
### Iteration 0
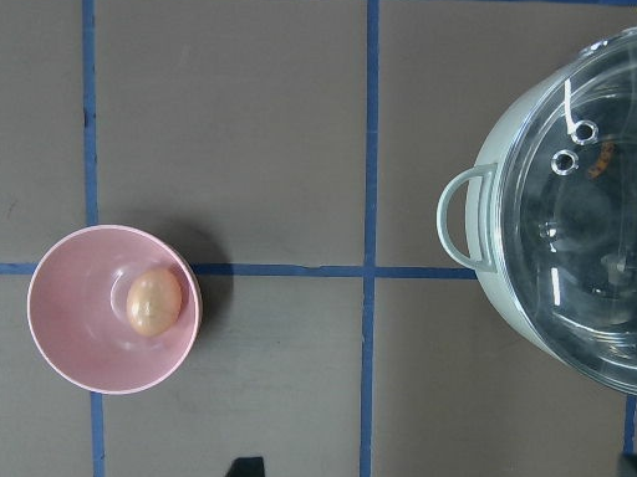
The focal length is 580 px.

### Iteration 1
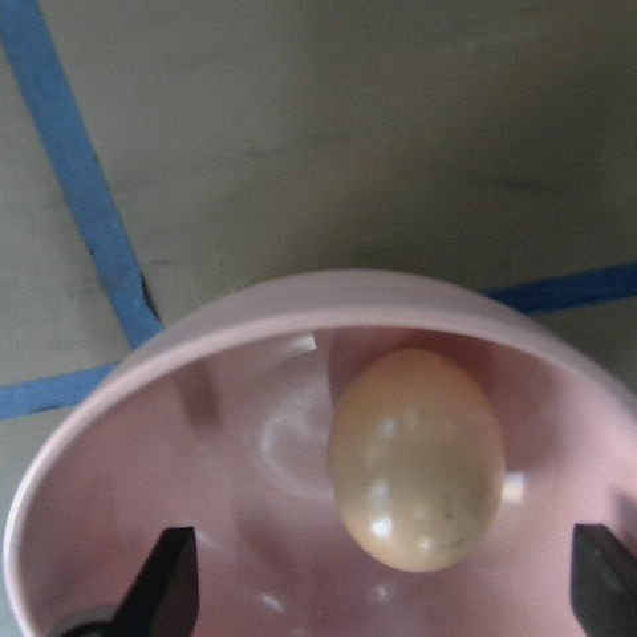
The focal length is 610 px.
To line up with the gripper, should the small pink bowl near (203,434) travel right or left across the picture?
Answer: right
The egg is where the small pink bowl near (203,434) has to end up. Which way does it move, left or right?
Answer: right
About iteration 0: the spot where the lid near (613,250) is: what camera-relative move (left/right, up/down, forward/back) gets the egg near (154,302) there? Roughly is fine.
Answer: 37 cm right, 4 cm up and 1 cm back
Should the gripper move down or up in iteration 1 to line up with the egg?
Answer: up
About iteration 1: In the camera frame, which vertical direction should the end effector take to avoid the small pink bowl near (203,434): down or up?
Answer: down
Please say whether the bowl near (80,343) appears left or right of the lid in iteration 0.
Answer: left
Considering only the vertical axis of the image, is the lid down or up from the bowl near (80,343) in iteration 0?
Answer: up
